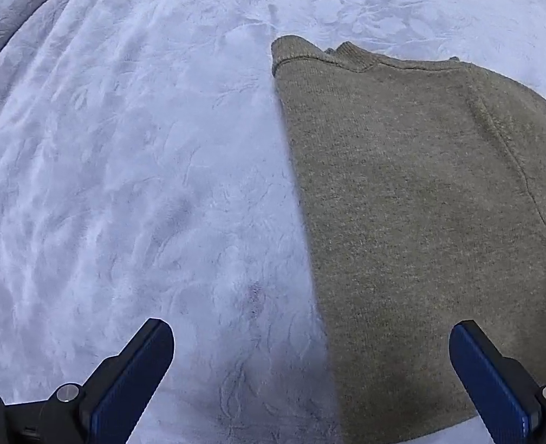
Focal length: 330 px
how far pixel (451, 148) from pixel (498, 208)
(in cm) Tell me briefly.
Close to 5.3cm.
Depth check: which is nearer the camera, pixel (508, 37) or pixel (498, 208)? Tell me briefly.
Pixel (498, 208) sits closer.
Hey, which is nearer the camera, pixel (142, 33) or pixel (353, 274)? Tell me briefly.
It looks like pixel (353, 274) is nearer.
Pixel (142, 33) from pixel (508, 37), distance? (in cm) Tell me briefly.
My estimate is 38.1cm.
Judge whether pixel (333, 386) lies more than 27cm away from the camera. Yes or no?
no
